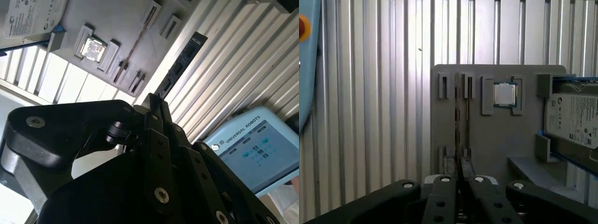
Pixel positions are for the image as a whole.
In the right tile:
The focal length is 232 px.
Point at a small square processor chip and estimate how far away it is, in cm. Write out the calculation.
Location: (504, 95)
Edges: (504, 83), (504, 106)
Size in pixels = 106 - 83 = 23 px
Physical size ≈ 3.5 cm
Depth = focal length * physical size / size in pixels = 232 * 3.5 / 23 = 35.3 cm
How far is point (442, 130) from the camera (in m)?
0.352
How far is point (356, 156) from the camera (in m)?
0.357
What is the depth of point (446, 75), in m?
0.327
